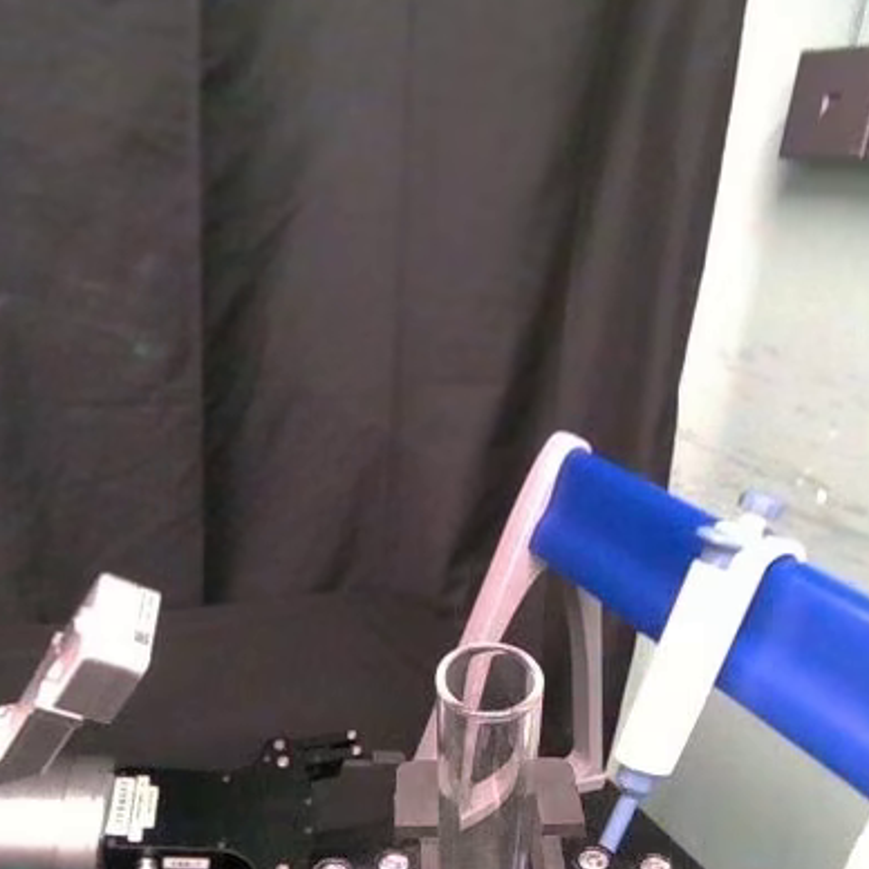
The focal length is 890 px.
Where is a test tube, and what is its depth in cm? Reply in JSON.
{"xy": [491, 681], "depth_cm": 14.5}
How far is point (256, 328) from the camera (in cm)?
78.9
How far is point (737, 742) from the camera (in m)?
0.941
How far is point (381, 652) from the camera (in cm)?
81.3
